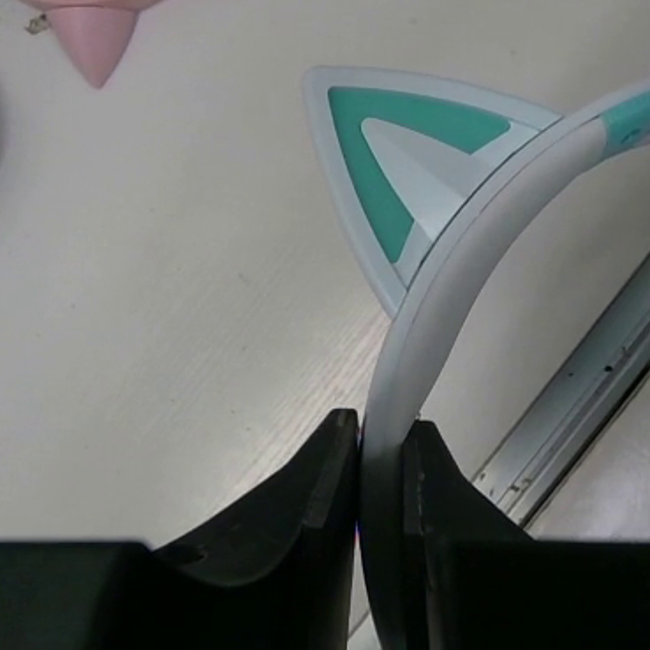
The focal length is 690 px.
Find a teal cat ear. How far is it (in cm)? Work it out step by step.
Position in the image: (407, 143)
Edges: (308, 73), (462, 205)
Span in pixels = √((462 − 308)² + (205 − 73)²) = 203 px
Actual span ≈ 4.0 cm
Depth = focal length × actual span / span in pixels = 690 × 4.0 / 203 = 13.6 cm
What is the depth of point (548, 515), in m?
0.411
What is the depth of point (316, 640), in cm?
8.5
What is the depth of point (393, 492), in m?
0.127
